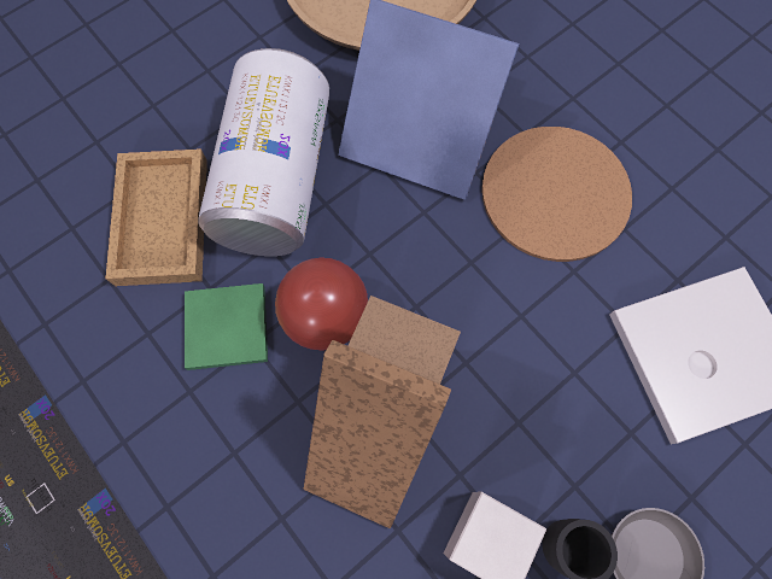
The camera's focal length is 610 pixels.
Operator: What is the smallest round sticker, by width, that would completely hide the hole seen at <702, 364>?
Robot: ~1.8cm
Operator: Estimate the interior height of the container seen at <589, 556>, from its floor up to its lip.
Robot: ~3.4cm
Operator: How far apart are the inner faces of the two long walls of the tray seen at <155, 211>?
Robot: ~4.6cm
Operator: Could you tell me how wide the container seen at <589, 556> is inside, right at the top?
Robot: ~2.6cm
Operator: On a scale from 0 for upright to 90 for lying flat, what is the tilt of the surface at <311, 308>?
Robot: ~67 degrees
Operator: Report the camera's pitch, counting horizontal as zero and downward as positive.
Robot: ~71 degrees
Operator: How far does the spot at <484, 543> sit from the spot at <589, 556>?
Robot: ~7.4cm
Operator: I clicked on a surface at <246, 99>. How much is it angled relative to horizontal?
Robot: ~19 degrees
